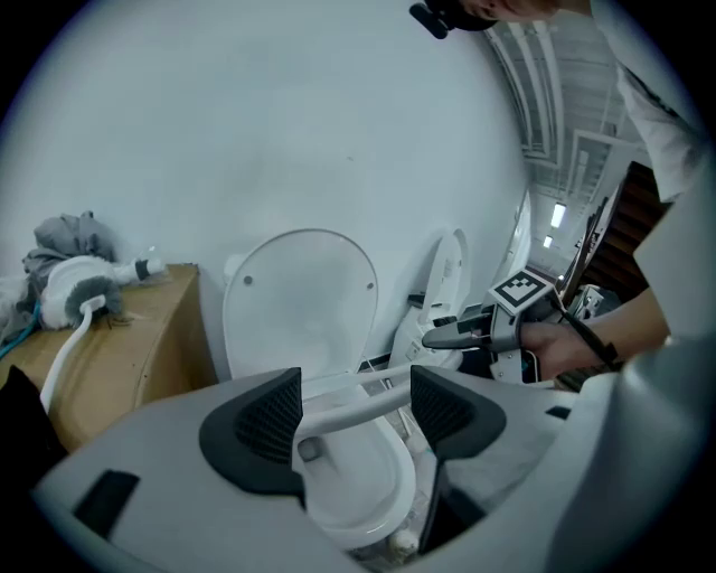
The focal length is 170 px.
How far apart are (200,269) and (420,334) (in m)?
0.937

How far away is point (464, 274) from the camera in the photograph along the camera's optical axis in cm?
100.1

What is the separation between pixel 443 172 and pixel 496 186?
899 millimetres

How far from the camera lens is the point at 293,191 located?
0.430 meters

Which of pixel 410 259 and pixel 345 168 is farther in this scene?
pixel 410 259

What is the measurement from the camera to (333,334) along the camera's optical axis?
1.342 ft

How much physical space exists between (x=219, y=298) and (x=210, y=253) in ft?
0.466

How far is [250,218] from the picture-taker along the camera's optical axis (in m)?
0.398

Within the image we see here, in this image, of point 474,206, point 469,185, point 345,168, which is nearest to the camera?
point 345,168

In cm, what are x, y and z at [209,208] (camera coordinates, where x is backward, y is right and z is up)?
(-32.9, -37.6, 19.7)

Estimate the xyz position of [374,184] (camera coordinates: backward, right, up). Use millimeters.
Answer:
(-550, 62, 363)

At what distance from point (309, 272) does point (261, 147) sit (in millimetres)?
366

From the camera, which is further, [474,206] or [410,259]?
[474,206]

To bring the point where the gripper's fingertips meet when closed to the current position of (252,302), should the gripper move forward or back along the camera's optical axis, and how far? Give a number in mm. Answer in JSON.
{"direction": "forward", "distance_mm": 166}

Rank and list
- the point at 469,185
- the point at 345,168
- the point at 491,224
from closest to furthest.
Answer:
1. the point at 345,168
2. the point at 469,185
3. the point at 491,224

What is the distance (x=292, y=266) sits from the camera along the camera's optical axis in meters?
0.301

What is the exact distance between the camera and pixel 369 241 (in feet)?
2.140

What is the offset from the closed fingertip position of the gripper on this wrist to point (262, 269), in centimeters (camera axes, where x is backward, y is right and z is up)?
(-16.1, -17.2, 8.2)

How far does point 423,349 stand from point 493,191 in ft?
4.710

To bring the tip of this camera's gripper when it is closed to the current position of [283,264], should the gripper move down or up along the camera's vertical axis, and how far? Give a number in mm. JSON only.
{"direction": "up", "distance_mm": 91}

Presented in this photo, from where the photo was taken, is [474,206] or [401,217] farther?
[474,206]

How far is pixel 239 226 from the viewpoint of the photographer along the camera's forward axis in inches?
15.46

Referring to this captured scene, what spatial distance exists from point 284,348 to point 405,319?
2.566ft

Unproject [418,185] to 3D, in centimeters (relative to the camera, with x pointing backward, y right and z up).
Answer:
(-65.7, 27.3, 44.3)

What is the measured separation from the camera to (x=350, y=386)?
18.01 inches

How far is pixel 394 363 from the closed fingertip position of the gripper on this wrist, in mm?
1001

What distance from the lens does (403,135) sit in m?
0.512
